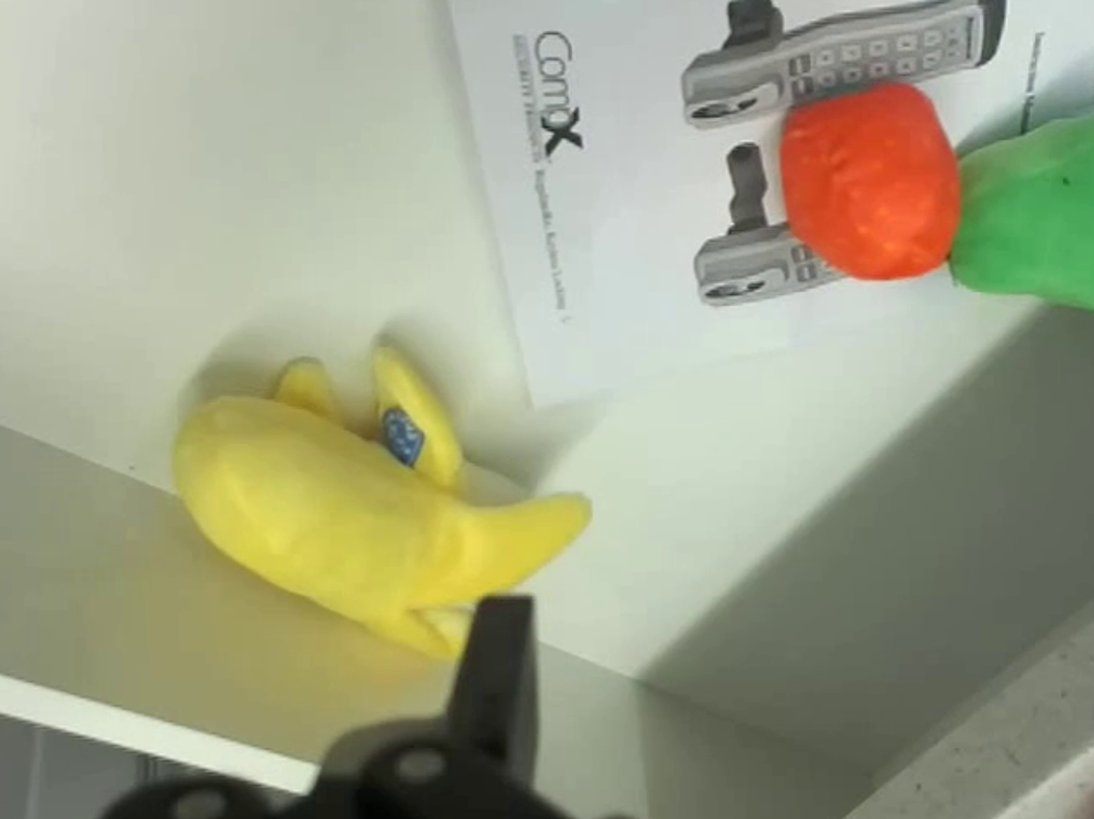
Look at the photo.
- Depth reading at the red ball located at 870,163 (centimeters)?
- 34.3 cm
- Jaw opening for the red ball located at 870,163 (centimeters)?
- 4.8 cm
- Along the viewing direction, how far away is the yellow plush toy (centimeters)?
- 36.3 cm
